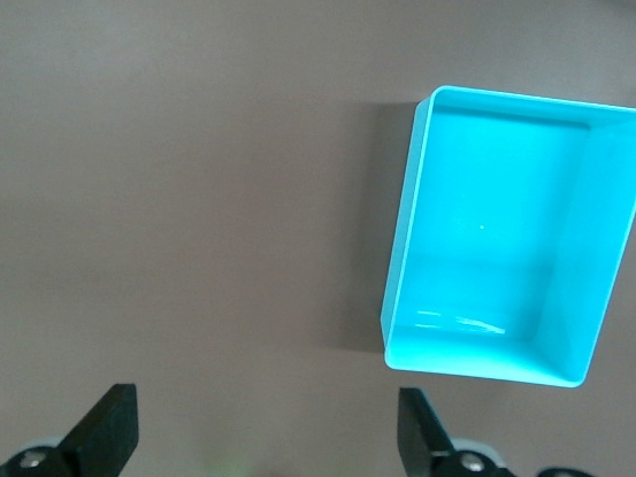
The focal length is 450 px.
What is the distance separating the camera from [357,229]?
58.6 centimetres

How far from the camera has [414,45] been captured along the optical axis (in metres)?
0.531

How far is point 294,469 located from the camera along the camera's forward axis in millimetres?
680

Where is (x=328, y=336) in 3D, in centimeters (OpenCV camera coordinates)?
(1.4, 13.6, 62.5)

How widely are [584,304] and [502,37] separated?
335mm

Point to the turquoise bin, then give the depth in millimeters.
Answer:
(512, 232), 594 millimeters

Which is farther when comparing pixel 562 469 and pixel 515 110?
pixel 515 110

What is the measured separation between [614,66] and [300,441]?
65.3 centimetres

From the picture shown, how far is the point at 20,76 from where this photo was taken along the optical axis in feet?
1.723

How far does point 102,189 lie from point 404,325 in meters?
0.443

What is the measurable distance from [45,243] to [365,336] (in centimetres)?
45.2

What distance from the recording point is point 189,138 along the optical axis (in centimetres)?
55.0

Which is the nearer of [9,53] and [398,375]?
[9,53]

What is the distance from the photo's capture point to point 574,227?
1.895ft

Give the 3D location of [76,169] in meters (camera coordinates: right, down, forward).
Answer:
(-0.310, -0.089, 0.556)

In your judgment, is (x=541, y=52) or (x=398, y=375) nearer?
(x=541, y=52)

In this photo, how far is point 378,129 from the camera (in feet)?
1.820

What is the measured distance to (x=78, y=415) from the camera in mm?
648
